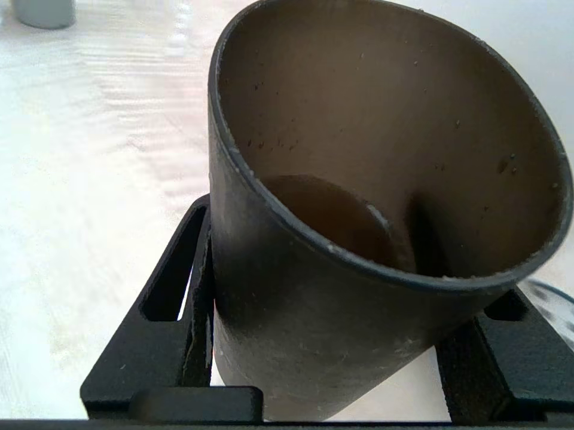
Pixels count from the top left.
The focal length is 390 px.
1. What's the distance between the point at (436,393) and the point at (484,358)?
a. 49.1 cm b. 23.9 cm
b
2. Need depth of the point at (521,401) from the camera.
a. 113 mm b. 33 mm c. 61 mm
c
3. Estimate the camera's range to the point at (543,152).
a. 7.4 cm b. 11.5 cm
a
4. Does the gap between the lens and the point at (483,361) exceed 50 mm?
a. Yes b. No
a
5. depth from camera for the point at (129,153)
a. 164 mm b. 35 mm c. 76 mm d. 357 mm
d
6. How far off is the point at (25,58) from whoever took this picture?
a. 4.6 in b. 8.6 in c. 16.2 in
c
